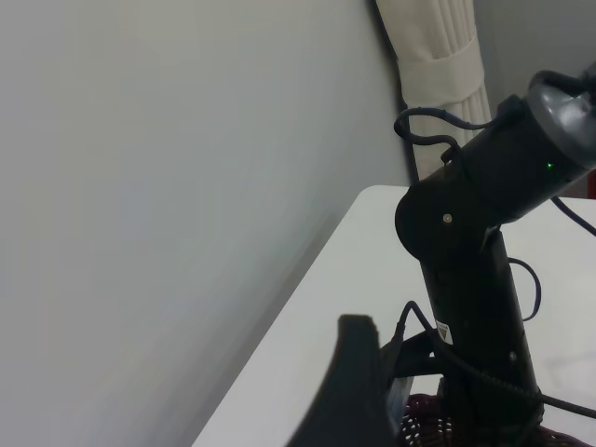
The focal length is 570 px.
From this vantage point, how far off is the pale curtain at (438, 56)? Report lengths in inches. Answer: approx. 51.5 inches
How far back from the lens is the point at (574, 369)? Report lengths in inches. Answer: approx. 25.4 inches
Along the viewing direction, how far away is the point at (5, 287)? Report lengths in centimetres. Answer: approx. 63.4 centimetres
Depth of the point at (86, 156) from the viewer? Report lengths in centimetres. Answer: approx. 69.8 centimetres
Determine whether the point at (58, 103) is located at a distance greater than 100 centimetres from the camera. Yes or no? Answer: no
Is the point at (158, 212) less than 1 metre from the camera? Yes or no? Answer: yes
